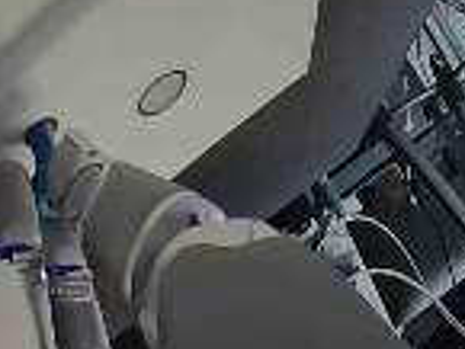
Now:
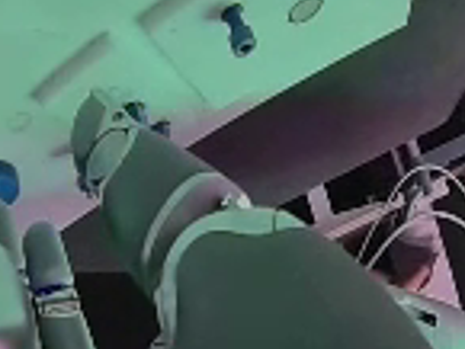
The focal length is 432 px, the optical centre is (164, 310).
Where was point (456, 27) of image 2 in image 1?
[365, 57]
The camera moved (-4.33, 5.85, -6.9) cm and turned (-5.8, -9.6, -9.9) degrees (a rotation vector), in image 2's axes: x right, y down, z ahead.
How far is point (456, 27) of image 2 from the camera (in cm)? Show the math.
In image 1: (365, 57)
Lens distortion: too large to triangulate
Estimated depth ~ 30.5 cm
